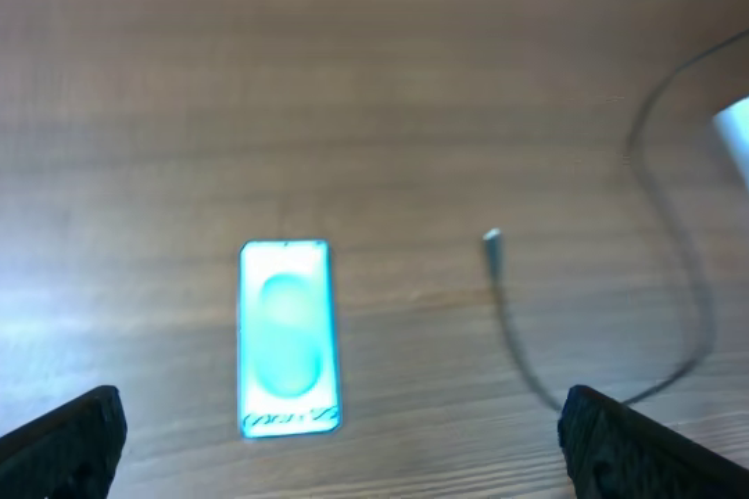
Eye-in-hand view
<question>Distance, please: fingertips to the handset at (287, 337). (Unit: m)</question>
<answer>About 0.252 metres</answer>
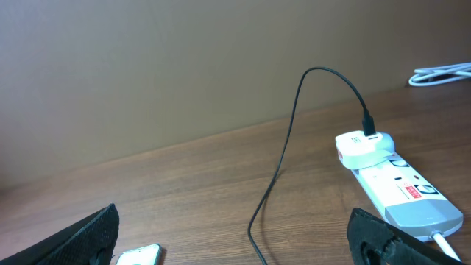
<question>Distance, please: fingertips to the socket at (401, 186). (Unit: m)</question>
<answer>About 0.272 metres</answer>
